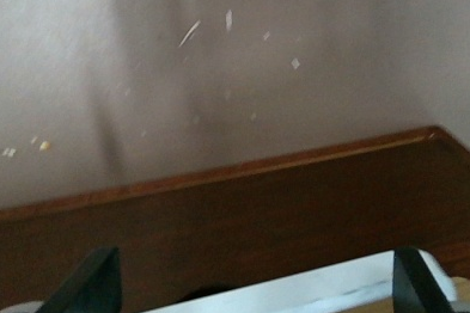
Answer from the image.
Input: vertical offset of the handle located at (305,293) from the tool axis in the end effector's frame?
Output: Jog 0.009 metres down.
Input: How far laterally do the gripper fingers have to travel to be aligned with the handle located at (305,293)?
Output: 0.018 metres right or so.
